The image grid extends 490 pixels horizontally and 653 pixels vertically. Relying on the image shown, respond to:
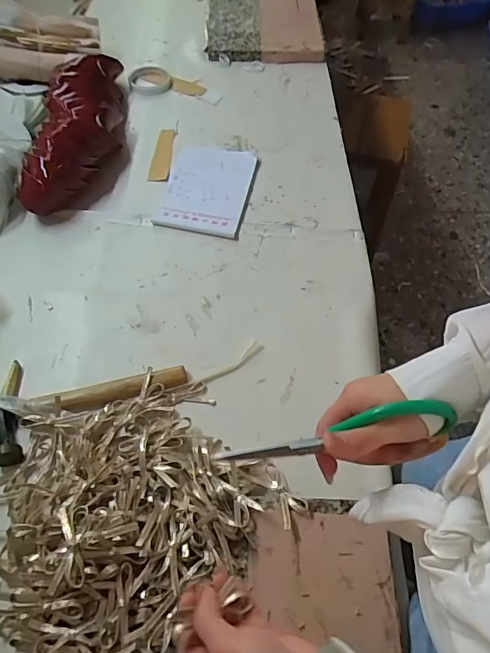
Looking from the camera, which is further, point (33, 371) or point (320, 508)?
point (33, 371)

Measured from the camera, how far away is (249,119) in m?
0.97

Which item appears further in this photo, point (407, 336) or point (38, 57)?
point (407, 336)

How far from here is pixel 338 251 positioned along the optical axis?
0.75 meters

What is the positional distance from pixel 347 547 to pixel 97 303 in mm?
479

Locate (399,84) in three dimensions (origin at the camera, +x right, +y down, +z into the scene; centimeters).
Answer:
(81.0, -126.9, 235.0)

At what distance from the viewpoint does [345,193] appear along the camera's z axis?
32.94 inches

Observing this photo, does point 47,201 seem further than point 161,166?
No

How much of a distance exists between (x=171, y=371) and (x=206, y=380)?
0.161ft

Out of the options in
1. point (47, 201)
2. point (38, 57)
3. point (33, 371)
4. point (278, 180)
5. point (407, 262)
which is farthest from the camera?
point (407, 262)

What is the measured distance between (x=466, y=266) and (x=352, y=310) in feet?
4.14

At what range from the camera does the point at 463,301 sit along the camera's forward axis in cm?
164.2

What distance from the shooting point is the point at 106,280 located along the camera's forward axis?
71.4cm

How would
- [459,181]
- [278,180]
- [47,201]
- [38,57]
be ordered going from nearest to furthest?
[47,201]
[278,180]
[38,57]
[459,181]

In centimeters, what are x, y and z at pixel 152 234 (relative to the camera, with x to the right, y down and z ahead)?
(-15.7, -15.7, 76.5)

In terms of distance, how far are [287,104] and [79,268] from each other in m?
0.61

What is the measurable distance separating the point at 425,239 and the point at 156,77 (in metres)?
1.19

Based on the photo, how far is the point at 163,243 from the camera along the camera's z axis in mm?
748

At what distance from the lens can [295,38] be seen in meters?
1.09

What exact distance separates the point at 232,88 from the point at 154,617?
1.02 m

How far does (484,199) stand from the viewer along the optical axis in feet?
6.31

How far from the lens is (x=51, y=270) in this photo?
0.71 metres

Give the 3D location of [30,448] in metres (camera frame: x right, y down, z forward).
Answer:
(-0.267, 0.152, 0.559)
